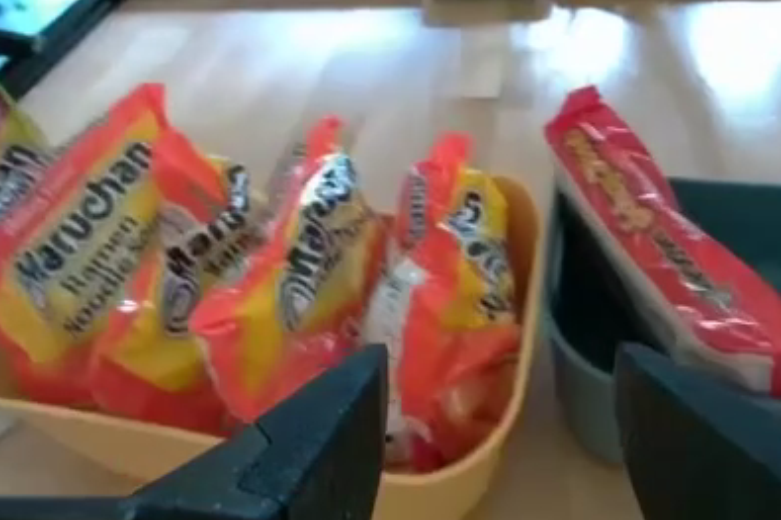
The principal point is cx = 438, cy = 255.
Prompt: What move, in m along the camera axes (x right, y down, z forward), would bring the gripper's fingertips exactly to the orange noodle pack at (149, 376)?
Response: (-0.102, 0.019, 0.092)

